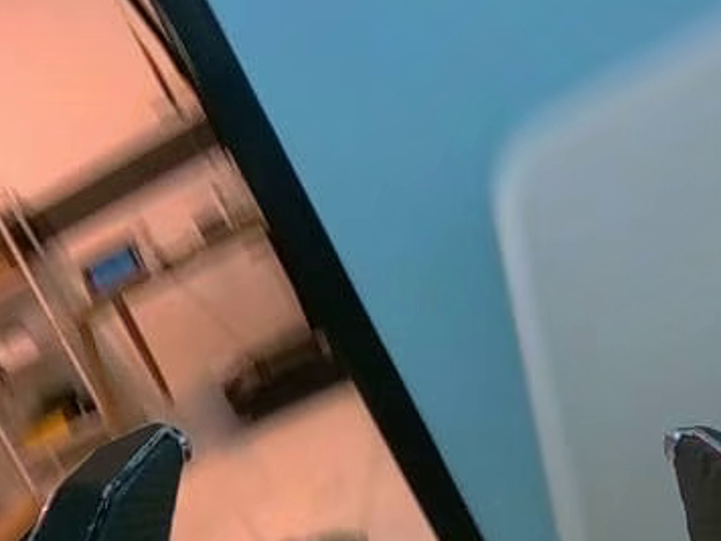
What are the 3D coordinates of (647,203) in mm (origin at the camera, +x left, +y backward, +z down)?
(-133, -384, -31)

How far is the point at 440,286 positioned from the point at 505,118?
3.49 inches

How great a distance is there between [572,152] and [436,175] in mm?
66

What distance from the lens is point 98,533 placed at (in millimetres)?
77

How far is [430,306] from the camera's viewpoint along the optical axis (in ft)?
1.406

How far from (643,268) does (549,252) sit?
0.044m

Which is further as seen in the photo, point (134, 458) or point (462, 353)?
point (462, 353)

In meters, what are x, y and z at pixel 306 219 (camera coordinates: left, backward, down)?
(0.027, -0.430, -0.026)

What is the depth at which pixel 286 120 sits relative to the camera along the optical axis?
0.417m

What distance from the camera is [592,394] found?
0.373 meters

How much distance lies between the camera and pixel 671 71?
0.390 m

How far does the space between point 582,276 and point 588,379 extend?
1.88 inches

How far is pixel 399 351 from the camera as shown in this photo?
0.439m

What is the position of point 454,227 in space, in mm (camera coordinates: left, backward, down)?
(-48, -418, -21)

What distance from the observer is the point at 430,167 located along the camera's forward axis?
0.413 meters

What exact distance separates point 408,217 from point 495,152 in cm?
5.3

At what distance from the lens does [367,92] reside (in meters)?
0.409

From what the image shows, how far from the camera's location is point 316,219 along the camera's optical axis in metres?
0.428

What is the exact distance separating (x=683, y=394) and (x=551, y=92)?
156 mm

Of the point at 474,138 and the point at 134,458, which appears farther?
the point at 474,138
